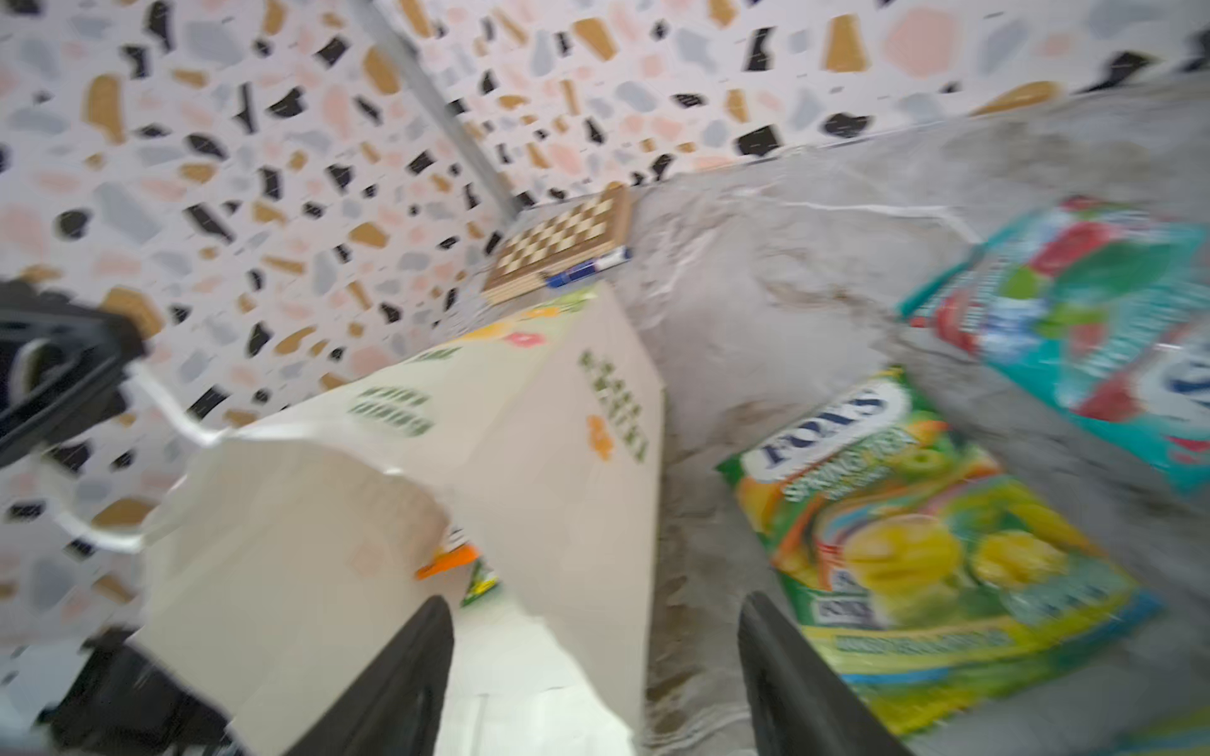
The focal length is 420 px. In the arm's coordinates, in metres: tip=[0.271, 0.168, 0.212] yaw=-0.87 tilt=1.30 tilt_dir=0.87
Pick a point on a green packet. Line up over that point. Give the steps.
Green packet: at (951, 591)
Where the gripper would land: (789, 735)
Offset right in the picture: about 0.092 m
Offset up in the picture: about 0.041 m
Picture right, in the arm's axes = (cos(yaw), sin(yaw)) = (cos(-0.87), sin(-0.87)) = (0.645, -0.764)
Picture up, in the arm's axes = (-sin(yaw), cos(yaw)) = (0.764, 0.645)
Move = offset right * picture right + offset up * picture up = 0.092 * (0.645, -0.764) + 0.041 * (0.764, 0.645) = (0.091, -0.044) m
Goal = tip + move = (0.271, 0.168) + (0.091, -0.044) = (0.362, 0.124) m
Length of the move = sqrt(0.091^2 + (-0.044)^2) = 0.101 m
Lined up before moving (within 0.02 m)? 0.101 >= 0.02, so no
